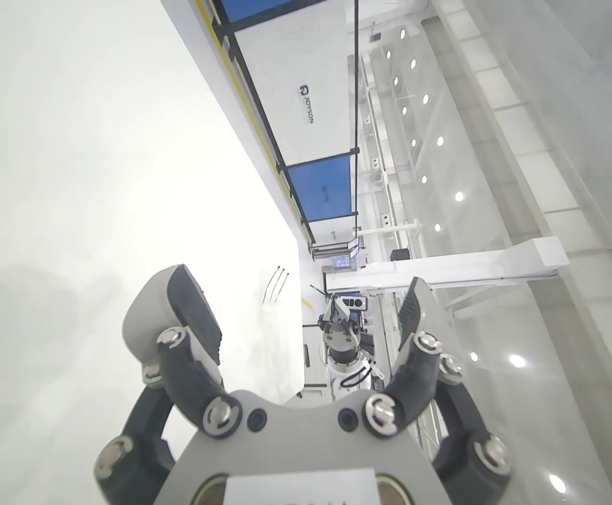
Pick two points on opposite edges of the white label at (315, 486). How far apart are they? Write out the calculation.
Actual span: about 3.3 cm
Endpoints: (226, 486), (376, 486)
Span in the image = 376 - 226 = 150 px
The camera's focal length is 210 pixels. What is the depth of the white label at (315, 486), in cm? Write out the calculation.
Distance from the camera = focal length * actual span / span in the image = 210 * 3.3 / 150 = 4.6 cm
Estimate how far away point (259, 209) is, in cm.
53.9
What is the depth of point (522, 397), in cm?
288.9
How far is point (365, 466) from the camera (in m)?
0.05
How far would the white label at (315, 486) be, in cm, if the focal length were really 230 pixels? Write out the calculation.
Distance from the camera = focal length * actual span / span in the image = 230 * 3.3 / 150 = 5.1 cm
